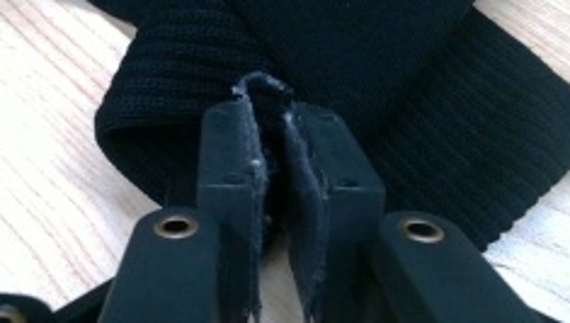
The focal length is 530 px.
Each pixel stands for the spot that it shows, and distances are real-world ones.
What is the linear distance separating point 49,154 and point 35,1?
46 mm

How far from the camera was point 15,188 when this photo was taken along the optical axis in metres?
0.110

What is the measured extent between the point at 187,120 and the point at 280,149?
0.017 m

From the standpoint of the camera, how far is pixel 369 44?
0.320 feet

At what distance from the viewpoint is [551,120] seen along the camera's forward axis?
0.103m

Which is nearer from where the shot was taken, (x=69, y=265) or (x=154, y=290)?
(x=154, y=290)

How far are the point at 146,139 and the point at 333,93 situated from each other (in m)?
0.035

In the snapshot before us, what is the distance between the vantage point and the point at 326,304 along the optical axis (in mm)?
78

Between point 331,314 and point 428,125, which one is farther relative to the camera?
point 428,125

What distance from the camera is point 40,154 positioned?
11.4 centimetres

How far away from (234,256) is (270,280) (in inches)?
1.00

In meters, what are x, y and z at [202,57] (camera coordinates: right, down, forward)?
(-0.015, -0.019, 0.092)

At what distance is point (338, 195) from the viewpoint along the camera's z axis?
0.238 feet

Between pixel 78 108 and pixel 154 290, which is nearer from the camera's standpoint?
pixel 154 290

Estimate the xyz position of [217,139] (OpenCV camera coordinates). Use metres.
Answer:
(-0.011, -0.003, 0.082)

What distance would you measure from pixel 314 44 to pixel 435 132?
0.028 m

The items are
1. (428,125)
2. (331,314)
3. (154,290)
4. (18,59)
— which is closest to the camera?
(154,290)

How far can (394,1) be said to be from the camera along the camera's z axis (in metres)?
0.099

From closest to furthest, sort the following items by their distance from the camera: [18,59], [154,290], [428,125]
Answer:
[154,290] → [428,125] → [18,59]

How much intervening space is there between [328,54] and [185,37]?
26 mm

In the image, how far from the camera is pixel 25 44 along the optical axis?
0.126 metres

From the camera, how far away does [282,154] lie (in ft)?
0.309

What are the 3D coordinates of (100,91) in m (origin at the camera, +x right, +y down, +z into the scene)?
(-0.044, -0.017, 0.122)
